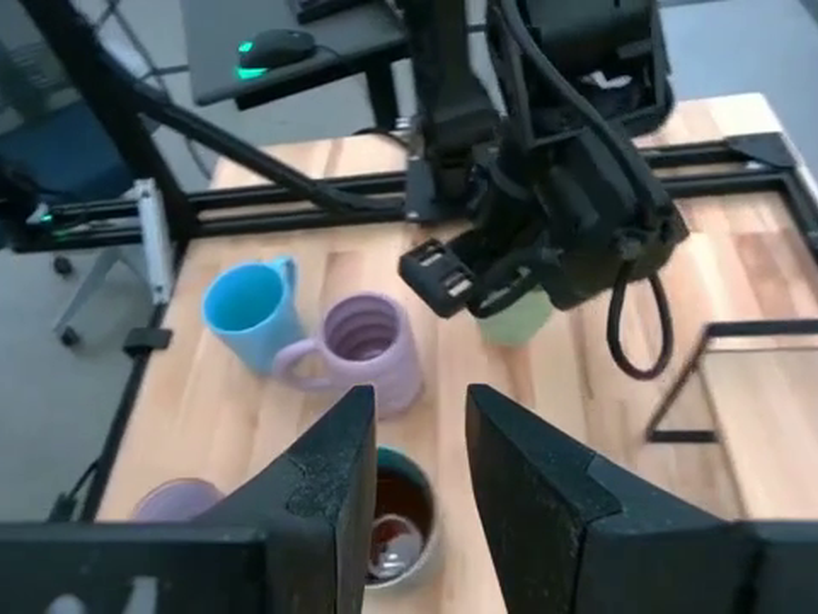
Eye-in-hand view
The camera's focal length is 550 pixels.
A cursor meant for the lilac mug near [384, 369] was placed on the teal mug near [508, 330] by mistake. Which direction, as seen in this photo, corrects it: left or right? Left
Which side of the lilac mug near [384, 369], right or left from the camera's view, can a gripper come in from sideways with no risk of bumping the blue mug near [247, 297]? Right
In the camera's view, should the gripper head left or right to get from the teal mug near [508, 330] to the blue mug near [247, 297]? Left
